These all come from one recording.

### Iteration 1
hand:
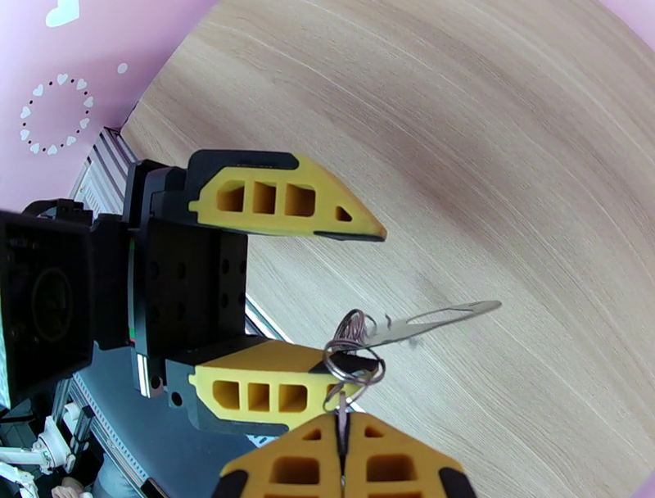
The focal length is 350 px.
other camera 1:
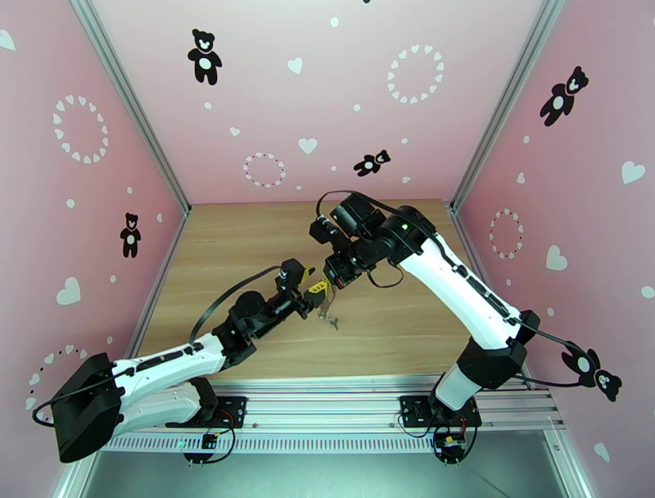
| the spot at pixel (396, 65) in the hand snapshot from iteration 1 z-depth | 14.6 in |

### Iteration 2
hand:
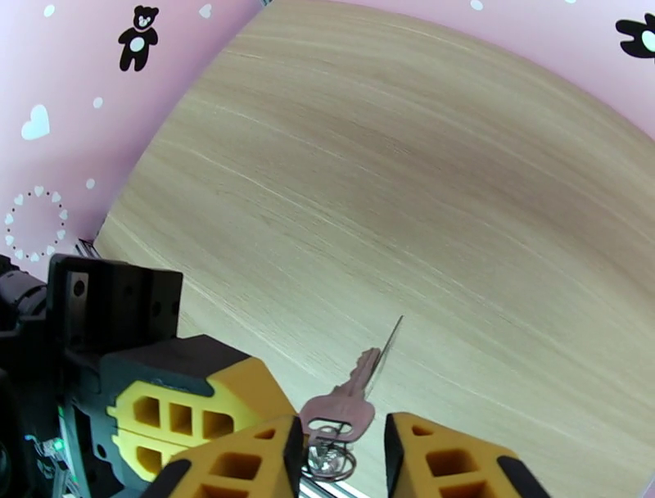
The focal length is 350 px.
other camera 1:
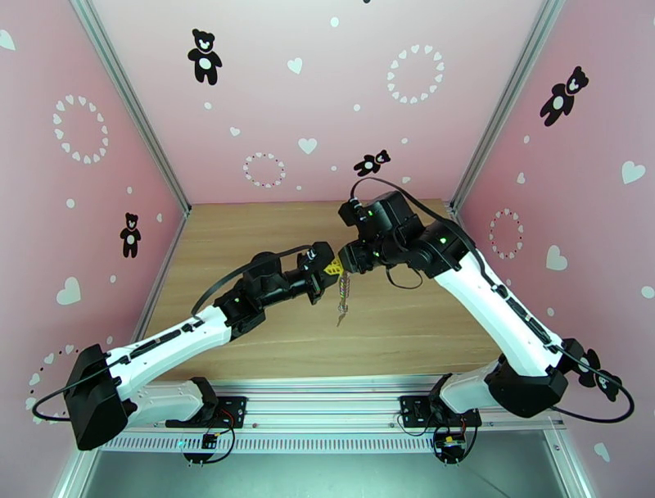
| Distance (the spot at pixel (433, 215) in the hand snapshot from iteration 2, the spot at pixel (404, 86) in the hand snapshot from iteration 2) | 8.6 in |
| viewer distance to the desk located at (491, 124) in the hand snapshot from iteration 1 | 13.5 in |
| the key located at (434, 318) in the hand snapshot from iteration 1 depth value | 14.4 in |
